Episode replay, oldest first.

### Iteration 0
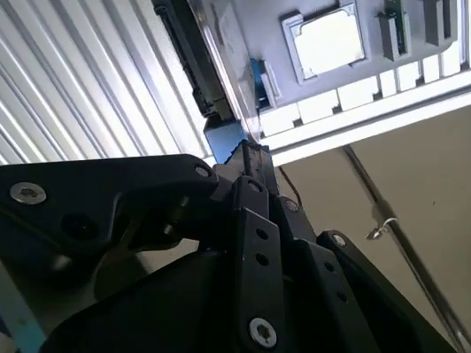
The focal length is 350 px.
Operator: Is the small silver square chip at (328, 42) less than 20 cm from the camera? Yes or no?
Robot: no
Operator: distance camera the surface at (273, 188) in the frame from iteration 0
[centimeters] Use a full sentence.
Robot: In camera coordinates, the surface at (273, 188) in the frame from iteration 0 has a depth of 13.7 cm.
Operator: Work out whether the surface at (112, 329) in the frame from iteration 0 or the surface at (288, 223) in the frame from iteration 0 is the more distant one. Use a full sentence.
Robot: Given the surface at (112, 329) in the frame from iteration 0 and the surface at (288, 223) in the frame from iteration 0, the farther one from the lens is the surface at (288, 223) in the frame from iteration 0.

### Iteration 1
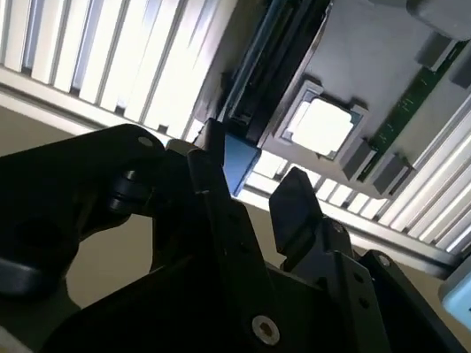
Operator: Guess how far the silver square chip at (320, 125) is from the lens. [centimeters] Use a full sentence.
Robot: The camera is separated from the silver square chip at (320, 125) by 29.2 cm.
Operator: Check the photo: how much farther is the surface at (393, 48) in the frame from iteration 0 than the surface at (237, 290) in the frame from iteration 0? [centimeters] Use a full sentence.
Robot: Along the optical axis, the surface at (393, 48) in the frame from iteration 0 is offset behind the surface at (237, 290) in the frame from iteration 0 by 20.5 cm.
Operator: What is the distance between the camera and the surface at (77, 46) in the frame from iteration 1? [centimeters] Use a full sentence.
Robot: The image puts the surface at (77, 46) in the frame from iteration 1 at a depth of 28.3 cm.

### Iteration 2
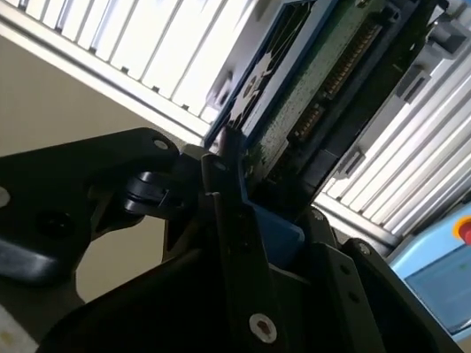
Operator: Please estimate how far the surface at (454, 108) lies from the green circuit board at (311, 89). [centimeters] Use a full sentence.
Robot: The distance separating the surface at (454, 108) and the green circuit board at (311, 89) is roughly 37.1 cm.
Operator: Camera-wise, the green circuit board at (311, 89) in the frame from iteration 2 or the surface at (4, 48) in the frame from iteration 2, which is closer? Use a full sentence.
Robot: In the depth comparison of the green circuit board at (311, 89) in the frame from iteration 2 and the surface at (4, 48) in the frame from iteration 2, the closer one is the green circuit board at (311, 89) in the frame from iteration 2.

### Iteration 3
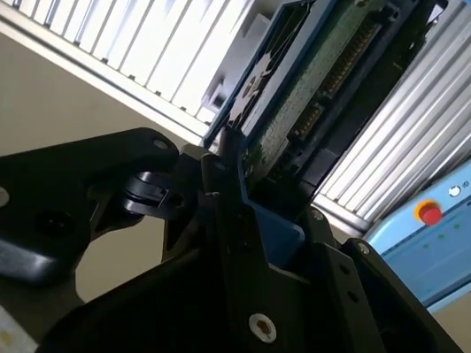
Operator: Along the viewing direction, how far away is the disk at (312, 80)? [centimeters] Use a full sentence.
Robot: The z-distance from the camera to the disk at (312, 80) is 12.5 cm.
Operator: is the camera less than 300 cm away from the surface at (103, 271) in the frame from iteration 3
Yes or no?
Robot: yes
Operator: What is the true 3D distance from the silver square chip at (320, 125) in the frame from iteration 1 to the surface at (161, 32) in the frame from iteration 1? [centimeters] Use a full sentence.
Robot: The silver square chip at (320, 125) in the frame from iteration 1 and the surface at (161, 32) in the frame from iteration 1 sit about 14.9 cm from each other.

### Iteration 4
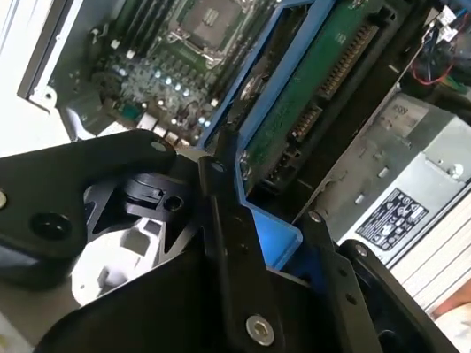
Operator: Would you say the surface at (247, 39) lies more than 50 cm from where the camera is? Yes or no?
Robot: no
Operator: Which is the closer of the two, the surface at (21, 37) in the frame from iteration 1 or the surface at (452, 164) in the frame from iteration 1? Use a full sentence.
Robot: From the camera's viewpoint, the closer of the surface at (21, 37) in the frame from iteration 1 and the surface at (452, 164) in the frame from iteration 1 is the surface at (21, 37) in the frame from iteration 1.
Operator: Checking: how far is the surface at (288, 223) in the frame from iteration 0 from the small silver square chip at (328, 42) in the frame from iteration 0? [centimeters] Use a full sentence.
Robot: Measured in 3D, the distance from the surface at (288, 223) in the frame from iteration 0 to the small silver square chip at (328, 42) in the frame from iteration 0 is 21.9 cm.
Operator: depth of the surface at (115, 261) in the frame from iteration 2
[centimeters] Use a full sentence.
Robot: The z-distance from the camera to the surface at (115, 261) in the frame from iteration 2 is 154.1 cm.
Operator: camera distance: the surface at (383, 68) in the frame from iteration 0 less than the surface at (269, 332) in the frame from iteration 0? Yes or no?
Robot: no
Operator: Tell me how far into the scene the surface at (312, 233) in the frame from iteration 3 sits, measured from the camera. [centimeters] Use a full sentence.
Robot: Seen from the camera, the surface at (312, 233) in the frame from iteration 3 lies at a depth of 11.9 cm.
